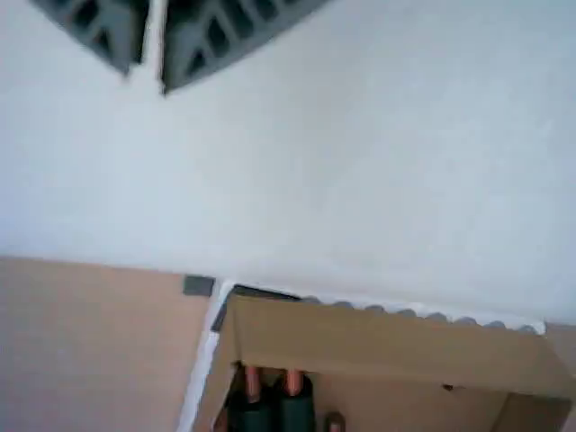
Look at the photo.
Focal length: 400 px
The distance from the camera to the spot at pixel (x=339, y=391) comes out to 27.4 centimetres.
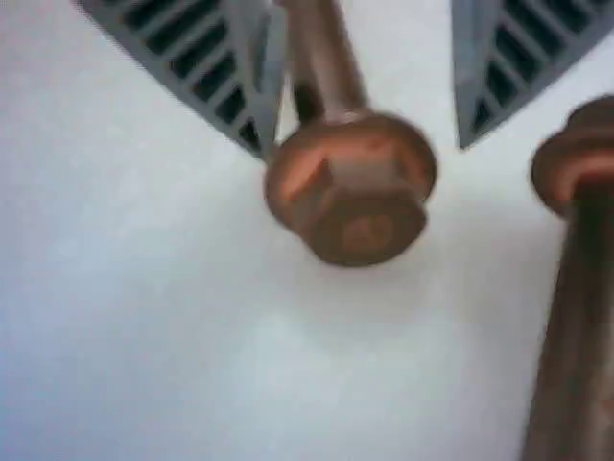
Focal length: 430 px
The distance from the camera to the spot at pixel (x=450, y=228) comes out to 14.3 centimetres.
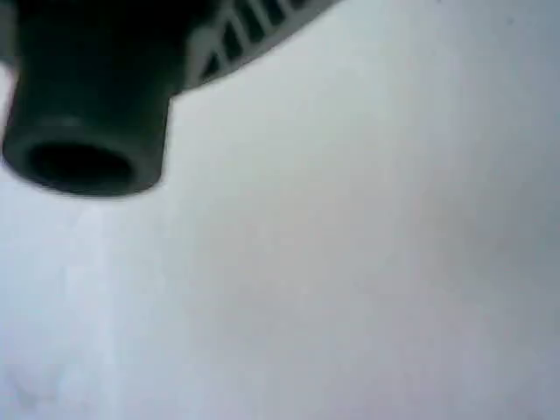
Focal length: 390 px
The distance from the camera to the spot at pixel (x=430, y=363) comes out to 21.3 centimetres.
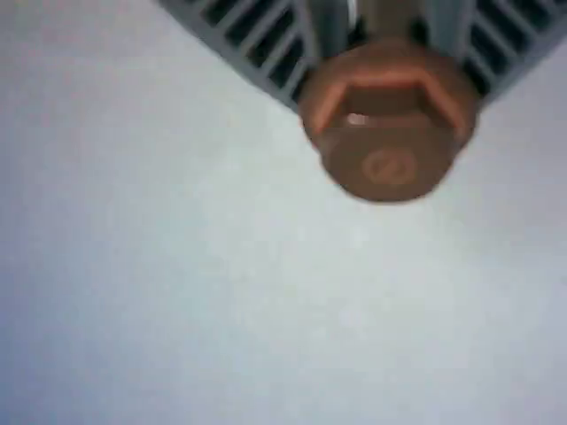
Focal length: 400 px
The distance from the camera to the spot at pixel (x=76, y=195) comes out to 14.5 centimetres.
